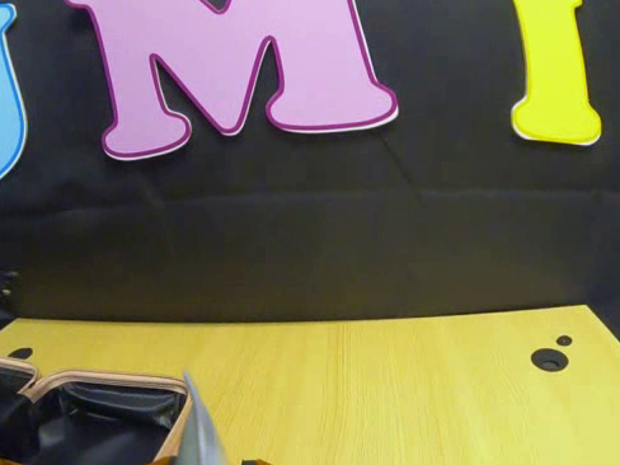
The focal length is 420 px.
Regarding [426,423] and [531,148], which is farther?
[531,148]

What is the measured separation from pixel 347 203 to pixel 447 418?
0.32m

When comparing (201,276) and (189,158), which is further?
(201,276)

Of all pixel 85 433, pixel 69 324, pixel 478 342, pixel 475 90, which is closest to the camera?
pixel 85 433

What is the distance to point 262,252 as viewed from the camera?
557 mm

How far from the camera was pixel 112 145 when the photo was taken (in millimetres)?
464

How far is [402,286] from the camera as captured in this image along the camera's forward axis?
1.921 feet

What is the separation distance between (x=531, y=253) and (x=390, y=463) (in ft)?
1.29

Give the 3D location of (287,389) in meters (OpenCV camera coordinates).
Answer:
(-0.021, 0.219, 0.473)

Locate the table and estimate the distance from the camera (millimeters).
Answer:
(446, 451), 349 millimeters

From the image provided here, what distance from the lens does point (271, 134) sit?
1.544ft

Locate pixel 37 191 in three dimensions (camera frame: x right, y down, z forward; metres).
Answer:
(-0.384, -0.081, 0.491)

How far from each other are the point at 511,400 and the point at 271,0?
58.6cm

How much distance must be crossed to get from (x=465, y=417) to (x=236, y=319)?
0.39 m

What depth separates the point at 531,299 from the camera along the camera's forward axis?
59.3cm

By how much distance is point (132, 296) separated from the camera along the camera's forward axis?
604 mm

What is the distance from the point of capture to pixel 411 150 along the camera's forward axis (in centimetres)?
48.4

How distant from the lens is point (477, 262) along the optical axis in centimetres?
56.1

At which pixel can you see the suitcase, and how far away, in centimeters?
(103, 413), 40.0 centimeters
